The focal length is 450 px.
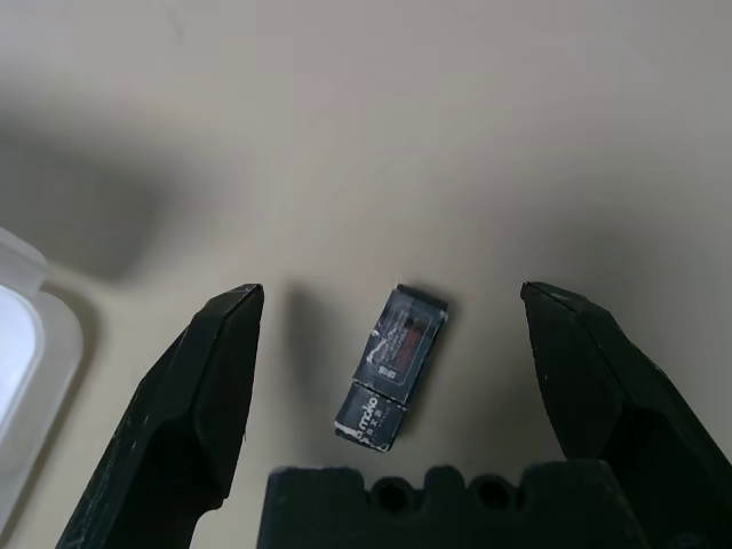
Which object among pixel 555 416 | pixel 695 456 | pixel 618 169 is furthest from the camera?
pixel 618 169

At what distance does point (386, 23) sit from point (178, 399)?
0.128m

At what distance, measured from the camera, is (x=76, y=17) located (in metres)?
0.158

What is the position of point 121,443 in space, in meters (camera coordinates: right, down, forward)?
(-0.037, 0.026, 0.069)

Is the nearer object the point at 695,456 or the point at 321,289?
the point at 695,456

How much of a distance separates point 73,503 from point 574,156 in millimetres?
176

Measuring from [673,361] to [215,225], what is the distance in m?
0.134

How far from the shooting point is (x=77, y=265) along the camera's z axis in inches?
5.61

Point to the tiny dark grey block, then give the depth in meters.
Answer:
(389, 366), 0.120 meters

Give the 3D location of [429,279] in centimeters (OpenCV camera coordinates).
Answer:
(2.0, 0.2, 12.9)

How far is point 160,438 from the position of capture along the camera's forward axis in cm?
7.1

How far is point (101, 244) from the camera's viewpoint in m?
0.143

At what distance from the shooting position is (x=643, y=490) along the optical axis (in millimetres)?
76

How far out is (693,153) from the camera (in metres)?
0.126

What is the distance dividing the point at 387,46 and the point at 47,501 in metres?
0.171

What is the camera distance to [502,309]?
0.125 m

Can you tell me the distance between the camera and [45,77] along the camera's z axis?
156mm

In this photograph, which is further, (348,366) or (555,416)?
(348,366)
